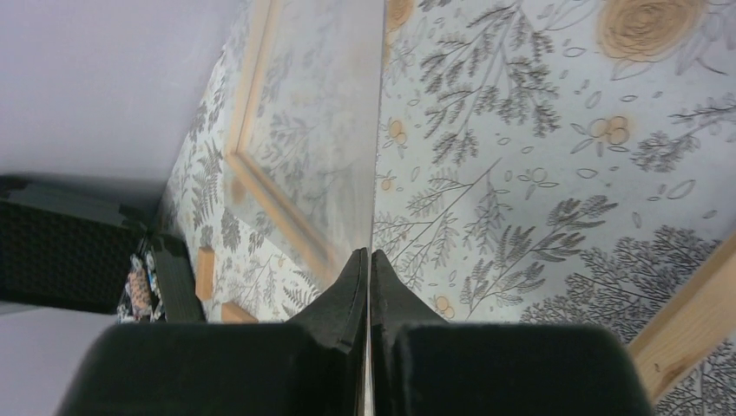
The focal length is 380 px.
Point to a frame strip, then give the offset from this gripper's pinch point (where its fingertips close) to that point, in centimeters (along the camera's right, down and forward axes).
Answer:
[686, 329], offset (12.5, 2.8, -0.3)

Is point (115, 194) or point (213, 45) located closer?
point (213, 45)

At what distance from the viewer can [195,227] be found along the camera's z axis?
0.581m

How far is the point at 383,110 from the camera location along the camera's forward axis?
28.7 cm

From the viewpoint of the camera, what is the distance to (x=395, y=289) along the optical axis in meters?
0.099

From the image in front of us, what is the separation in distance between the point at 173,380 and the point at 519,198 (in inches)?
8.28

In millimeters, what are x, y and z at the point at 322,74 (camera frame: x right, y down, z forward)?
(-44, -125, 339)

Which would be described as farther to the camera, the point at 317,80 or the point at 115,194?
the point at 115,194

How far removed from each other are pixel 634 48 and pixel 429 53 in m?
0.121

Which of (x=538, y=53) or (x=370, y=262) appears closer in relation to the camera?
(x=370, y=262)

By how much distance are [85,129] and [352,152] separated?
43.8cm

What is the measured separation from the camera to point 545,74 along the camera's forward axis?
20.0cm

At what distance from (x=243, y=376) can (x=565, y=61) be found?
0.711 ft

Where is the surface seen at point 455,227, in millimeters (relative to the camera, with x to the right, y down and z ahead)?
(55, 10, 245)

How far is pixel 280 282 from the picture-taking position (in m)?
0.405

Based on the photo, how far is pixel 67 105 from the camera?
47.6cm

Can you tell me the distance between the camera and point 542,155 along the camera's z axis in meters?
0.203

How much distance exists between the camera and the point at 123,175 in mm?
621

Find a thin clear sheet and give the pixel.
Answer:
(321, 130)
